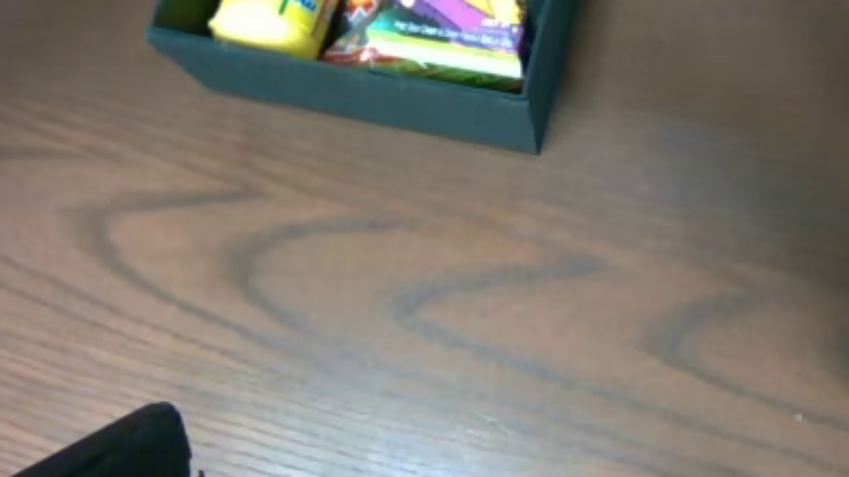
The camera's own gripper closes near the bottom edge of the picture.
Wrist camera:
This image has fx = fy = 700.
Input: Distance, please: fingertips to the box @ (450, 108). Report lengths in centimetres. Leave out the unit.
Output: 27.4
